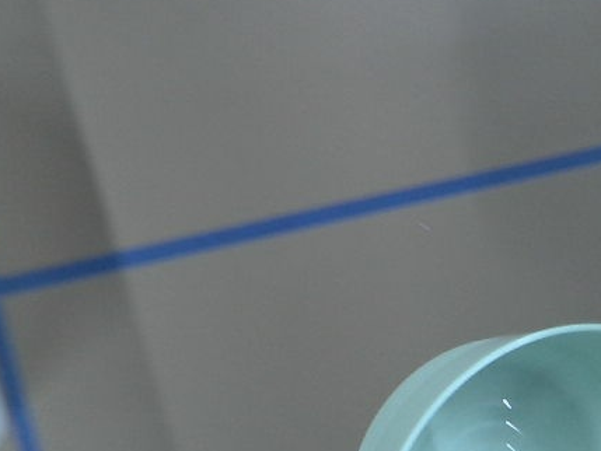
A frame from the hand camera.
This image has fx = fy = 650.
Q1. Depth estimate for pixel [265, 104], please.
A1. 376 millimetres

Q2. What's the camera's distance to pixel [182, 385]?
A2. 363 millimetres

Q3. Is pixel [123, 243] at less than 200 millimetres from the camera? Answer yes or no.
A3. no

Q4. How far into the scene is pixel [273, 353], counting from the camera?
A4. 371 millimetres

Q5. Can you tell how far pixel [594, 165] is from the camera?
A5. 404 millimetres

